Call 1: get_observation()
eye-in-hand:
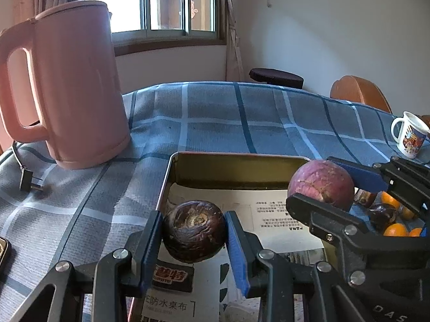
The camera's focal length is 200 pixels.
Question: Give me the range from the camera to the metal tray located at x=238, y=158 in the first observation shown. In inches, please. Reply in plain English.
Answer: The camera is 7.8 inches from the metal tray located at x=238, y=158 in the first observation shown.

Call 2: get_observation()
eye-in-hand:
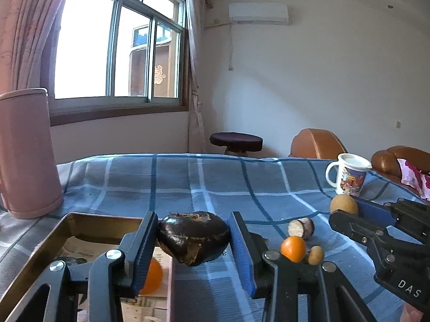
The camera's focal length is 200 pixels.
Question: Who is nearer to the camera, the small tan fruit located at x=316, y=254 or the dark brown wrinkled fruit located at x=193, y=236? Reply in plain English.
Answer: The nearer one is the dark brown wrinkled fruit.

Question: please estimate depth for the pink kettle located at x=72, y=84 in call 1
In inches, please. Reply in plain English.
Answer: It's 7.9 inches away.

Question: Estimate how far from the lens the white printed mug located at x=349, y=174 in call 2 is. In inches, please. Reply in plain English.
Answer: The white printed mug located at x=349, y=174 in call 2 sits about 14.5 inches away.

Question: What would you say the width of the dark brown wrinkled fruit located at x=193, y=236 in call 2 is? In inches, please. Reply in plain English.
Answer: Looks like 1.6 inches.

